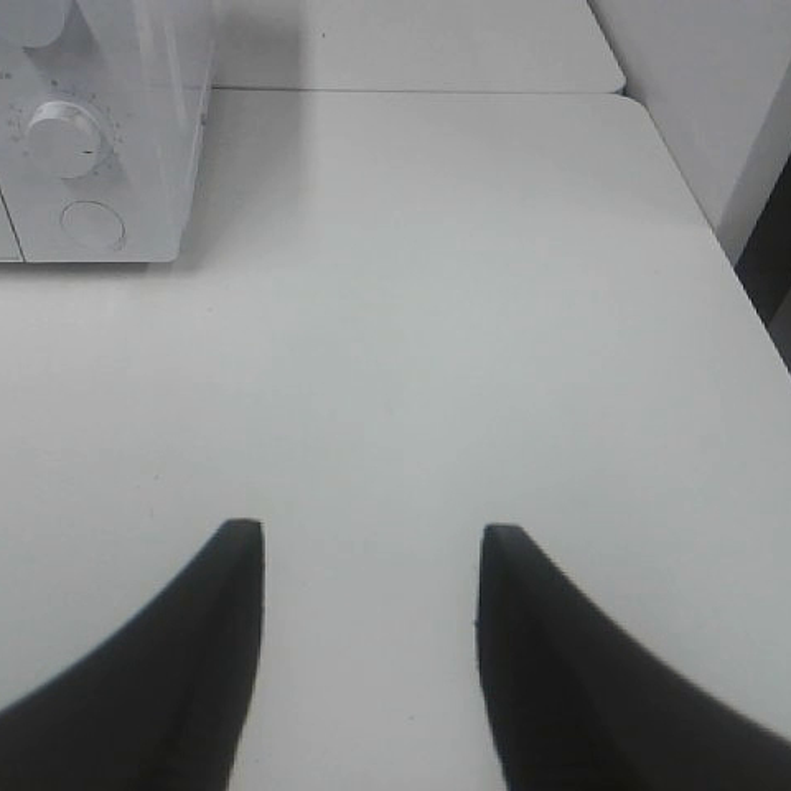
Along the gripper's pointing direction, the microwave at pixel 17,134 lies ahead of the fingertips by 36.1 centimeters.
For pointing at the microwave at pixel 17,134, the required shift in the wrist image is up.
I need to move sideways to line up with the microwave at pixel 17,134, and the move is 18.5 centimeters to the left.
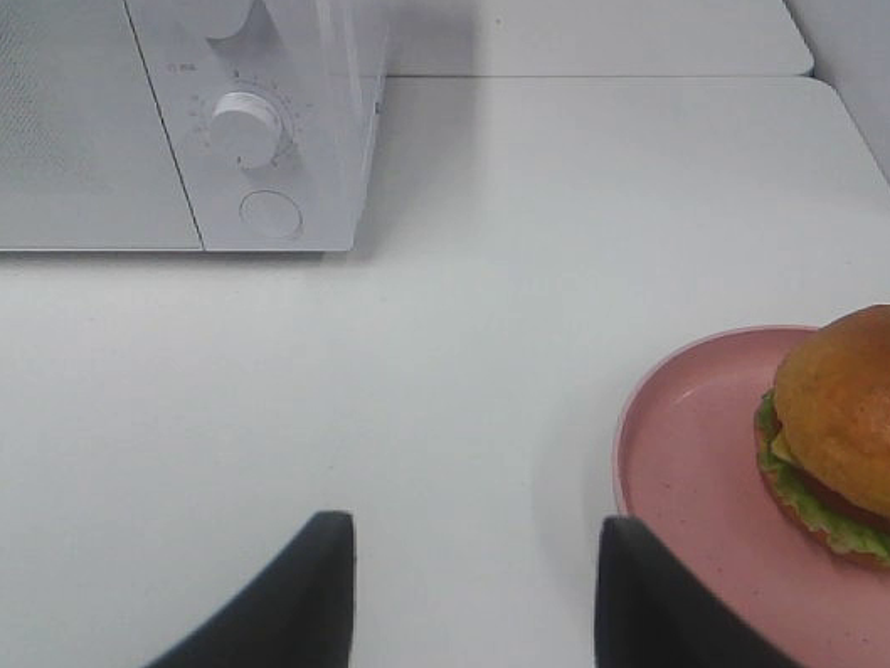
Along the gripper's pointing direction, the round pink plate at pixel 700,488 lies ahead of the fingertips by 25.6 centimeters.
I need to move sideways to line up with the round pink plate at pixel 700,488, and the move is 11.2 centimeters to the right.
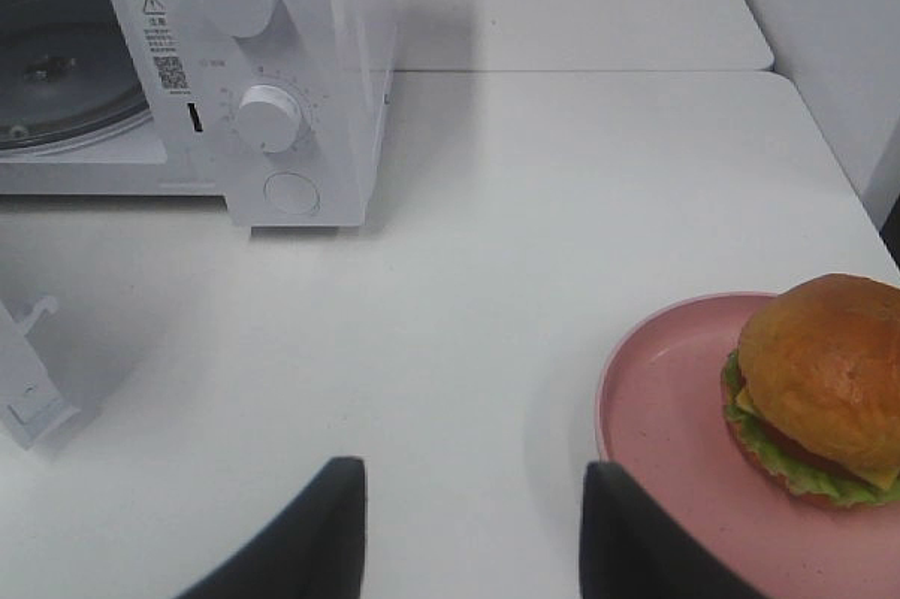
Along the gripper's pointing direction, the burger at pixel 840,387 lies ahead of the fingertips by 19.9 centimeters.
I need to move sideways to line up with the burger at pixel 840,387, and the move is 16.6 centimeters to the right.
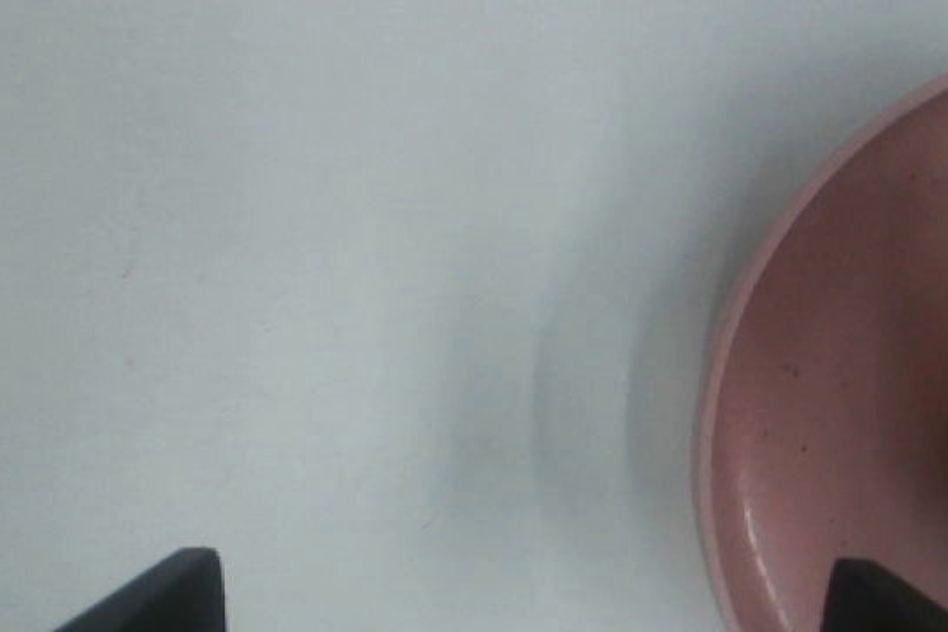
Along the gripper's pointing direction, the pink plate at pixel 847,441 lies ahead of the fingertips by 10.6 centimeters.
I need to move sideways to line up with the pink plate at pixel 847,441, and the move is 8.4 centimeters to the right.
